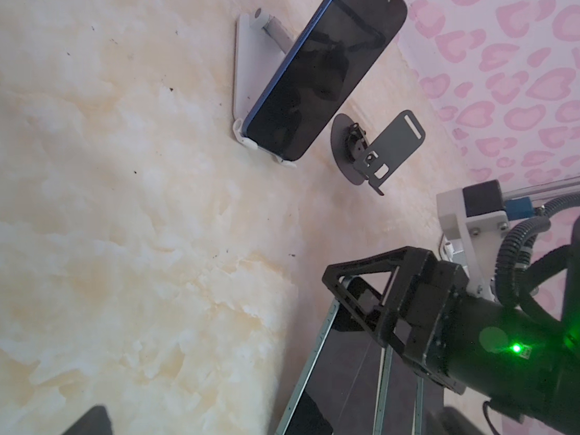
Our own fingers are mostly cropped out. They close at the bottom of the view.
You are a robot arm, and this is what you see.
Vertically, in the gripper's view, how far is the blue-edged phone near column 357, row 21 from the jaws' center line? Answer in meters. Up: 0.099 meters.
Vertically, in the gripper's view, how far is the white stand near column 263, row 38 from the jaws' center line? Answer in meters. Up: 0.088 meters.
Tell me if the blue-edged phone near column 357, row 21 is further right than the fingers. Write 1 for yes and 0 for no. 1
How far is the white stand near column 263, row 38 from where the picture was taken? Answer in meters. 0.345 meters.
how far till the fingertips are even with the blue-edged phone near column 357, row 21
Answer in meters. 0.236 meters.
